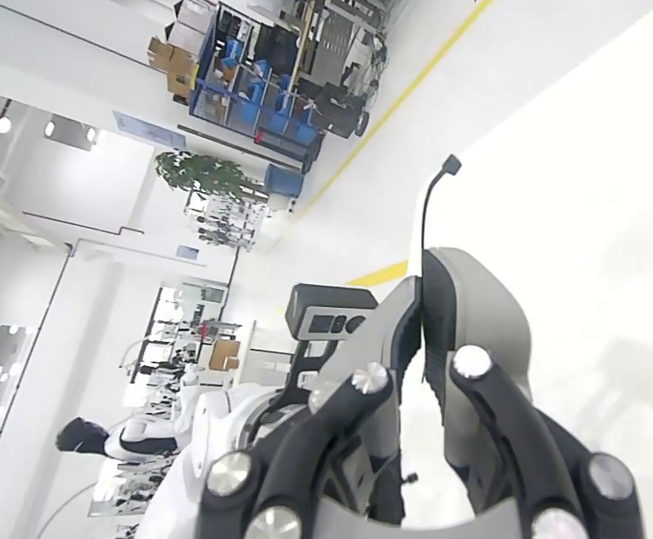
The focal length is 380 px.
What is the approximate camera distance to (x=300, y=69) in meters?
3.96

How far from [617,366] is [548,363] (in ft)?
0.23

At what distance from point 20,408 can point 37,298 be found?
1.48m

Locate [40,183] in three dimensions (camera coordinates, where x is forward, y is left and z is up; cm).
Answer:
(664.4, 386.3, 121.3)

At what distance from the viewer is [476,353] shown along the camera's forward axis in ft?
0.26

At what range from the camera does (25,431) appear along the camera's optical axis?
611.7cm

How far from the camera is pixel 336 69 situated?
4.03 metres

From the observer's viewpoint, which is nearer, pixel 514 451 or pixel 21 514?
pixel 514 451

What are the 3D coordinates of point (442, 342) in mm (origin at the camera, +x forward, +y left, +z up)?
(100, -32, -20)

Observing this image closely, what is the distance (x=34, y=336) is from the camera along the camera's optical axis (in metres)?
6.50

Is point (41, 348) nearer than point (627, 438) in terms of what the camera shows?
No

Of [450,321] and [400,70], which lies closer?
[450,321]

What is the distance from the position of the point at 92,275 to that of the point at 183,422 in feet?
15.43

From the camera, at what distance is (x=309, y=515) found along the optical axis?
6.5cm

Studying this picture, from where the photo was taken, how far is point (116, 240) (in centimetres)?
684.1

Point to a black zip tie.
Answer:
(452, 165)

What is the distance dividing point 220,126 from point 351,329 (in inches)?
210.87

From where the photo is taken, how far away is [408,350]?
105 mm
